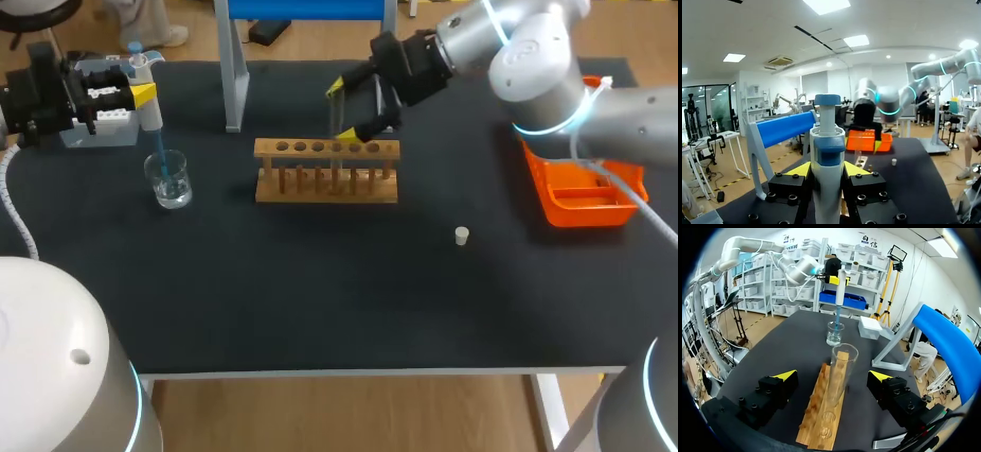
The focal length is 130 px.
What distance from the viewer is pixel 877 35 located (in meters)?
2.672

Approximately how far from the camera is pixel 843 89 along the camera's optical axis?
573.0cm

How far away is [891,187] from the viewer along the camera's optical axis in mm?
353

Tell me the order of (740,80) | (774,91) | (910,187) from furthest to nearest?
(774,91)
(740,80)
(910,187)

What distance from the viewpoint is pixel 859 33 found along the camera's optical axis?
2603mm

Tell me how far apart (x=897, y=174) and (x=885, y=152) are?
0.236 m

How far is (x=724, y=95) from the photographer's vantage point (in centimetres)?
416.3

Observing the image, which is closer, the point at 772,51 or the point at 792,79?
the point at 772,51

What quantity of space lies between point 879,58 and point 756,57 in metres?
4.281

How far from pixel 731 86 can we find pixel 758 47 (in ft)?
10.477

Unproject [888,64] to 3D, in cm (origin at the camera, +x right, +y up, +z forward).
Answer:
(246.3, 206.0, 480.0)

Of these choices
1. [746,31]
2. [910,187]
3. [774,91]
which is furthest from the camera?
[774,91]

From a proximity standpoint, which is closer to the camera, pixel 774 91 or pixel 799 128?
pixel 799 128

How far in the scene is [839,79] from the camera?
5731 millimetres

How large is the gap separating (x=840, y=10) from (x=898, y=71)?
4.060m

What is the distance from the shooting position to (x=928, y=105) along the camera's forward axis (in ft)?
12.192

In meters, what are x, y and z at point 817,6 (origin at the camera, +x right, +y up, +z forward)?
(-0.190, 1.666, 1.483)

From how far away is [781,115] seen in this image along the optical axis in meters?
3.409

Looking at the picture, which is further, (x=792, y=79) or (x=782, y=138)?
(x=792, y=79)

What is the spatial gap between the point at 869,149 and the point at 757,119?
470.4 cm

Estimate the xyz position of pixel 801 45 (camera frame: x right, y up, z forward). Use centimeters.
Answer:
(-79.8, 182.2, 303.0)

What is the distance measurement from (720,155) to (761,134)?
327.2cm

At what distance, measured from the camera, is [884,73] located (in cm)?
492.4
